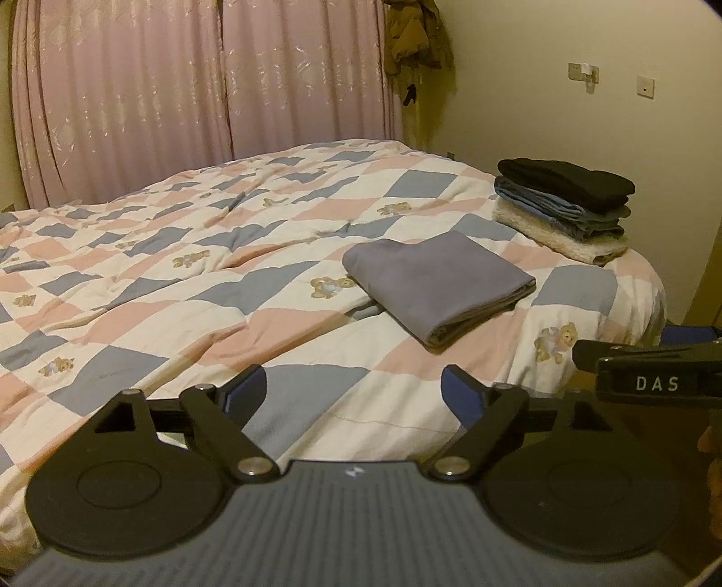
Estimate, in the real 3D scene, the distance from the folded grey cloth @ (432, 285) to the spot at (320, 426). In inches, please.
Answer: About 9.3 inches apart.
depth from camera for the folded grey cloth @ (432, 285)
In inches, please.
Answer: The camera is 17.0 inches from the folded grey cloth @ (432, 285).
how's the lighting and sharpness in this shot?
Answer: it's lit by warm, slightly dim indoor light and looks mostly sharp.
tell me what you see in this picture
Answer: a black two-fingered gripper is in front of a bed with a patterned cover, with a folded greyish purple cloth and a stack of folded clothes on it, and pink curtains behind.
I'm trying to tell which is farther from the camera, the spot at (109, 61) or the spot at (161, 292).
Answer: The spot at (109, 61) is further.
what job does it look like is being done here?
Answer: it looks like laundry is being folded and stacked.
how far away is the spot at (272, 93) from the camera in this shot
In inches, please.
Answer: Close to 70.1 inches.
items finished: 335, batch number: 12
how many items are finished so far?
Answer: 335 items
